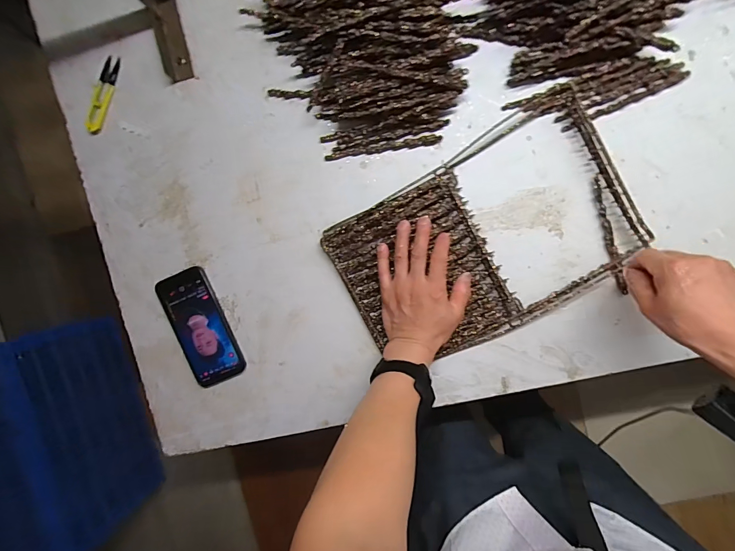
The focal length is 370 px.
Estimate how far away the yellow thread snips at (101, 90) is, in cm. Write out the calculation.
Edges: (117, 57), (92, 135)
Real size parallel to the image plane ≈ 11.5 cm
Size in the image = sqrt((117 - 92)^2 + (135 - 57)^2) = 82 px
Depth = focal length * real size / size in the image = 370 * 11.5 / 82 = 51.9 cm
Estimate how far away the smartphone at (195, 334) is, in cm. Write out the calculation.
Edges: (176, 273), (225, 380)
Real size parallel to the image plane ≈ 17.2 cm
Size in the image = sqrt((225 - 176)^2 + (380 - 273)^2) = 118 px
Depth = focal length * real size / size in the image = 370 * 17.2 / 118 = 53.9 cm
